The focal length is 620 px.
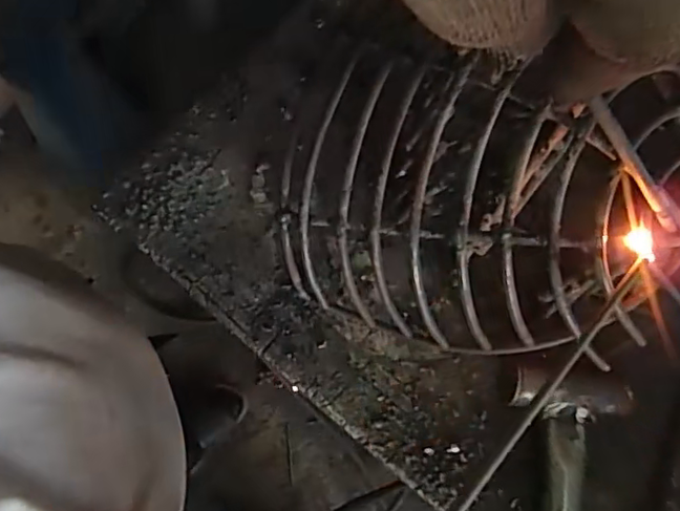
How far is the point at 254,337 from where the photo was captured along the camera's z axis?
0.38 meters

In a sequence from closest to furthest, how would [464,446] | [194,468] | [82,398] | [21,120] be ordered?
[82,398] < [464,446] < [194,468] < [21,120]

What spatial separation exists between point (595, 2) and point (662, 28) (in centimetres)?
1.6

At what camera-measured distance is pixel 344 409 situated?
367 mm

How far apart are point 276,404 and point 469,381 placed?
0.90 metres

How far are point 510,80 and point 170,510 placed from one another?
0.28 m

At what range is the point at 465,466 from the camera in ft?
1.19

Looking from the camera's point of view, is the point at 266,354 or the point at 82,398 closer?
the point at 82,398

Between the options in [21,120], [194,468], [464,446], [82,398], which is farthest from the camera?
[21,120]

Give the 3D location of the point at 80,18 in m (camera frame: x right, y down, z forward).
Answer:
(-0.491, -0.447, 1.187)

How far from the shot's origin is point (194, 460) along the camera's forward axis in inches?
45.73

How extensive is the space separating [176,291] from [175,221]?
912mm

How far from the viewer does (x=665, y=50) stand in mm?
134

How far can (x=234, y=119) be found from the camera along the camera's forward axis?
41.2cm

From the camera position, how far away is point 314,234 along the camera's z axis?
395 mm

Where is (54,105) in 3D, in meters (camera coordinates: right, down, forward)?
(-0.596, -0.312, 1.305)

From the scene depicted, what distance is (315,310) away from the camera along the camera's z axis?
15.13 inches

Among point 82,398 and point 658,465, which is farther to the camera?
point 658,465

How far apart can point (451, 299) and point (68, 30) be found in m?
1.10

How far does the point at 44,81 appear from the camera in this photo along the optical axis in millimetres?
1257

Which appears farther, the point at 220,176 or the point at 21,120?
the point at 21,120

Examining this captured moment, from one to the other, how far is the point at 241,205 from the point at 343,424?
150 mm

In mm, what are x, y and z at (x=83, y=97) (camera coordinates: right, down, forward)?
(-538, -332, 1314)
